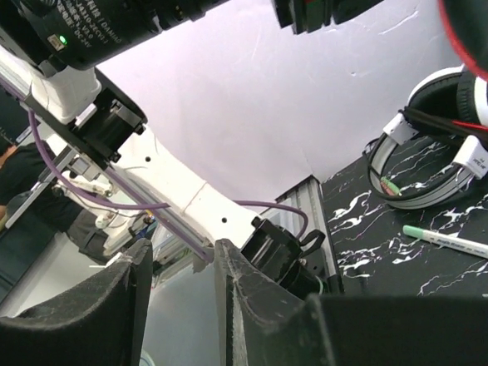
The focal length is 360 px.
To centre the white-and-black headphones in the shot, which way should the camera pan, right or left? Right.
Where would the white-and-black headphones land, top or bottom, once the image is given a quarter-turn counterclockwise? Top.
